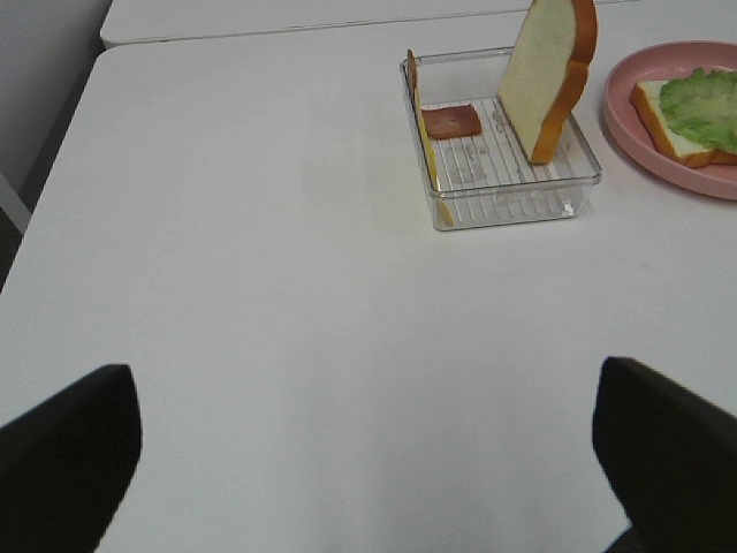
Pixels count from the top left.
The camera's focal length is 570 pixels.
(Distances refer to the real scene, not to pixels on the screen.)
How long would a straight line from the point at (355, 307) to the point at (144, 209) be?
around 0.217 meters
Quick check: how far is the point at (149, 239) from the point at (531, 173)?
around 0.337 meters
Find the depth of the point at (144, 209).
around 0.503 meters
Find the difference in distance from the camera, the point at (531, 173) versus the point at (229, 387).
around 0.122 meters
